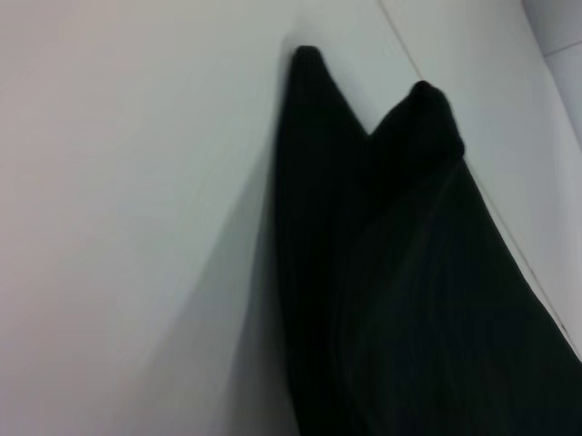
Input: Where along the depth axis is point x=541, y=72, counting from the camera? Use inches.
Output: 35.5 inches
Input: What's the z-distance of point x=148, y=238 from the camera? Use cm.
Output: 16.3 centimeters
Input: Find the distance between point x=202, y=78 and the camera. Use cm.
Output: 20.0 centimeters
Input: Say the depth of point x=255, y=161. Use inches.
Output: 8.5 inches
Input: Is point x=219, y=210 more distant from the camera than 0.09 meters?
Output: yes
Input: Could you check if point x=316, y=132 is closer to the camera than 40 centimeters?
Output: yes
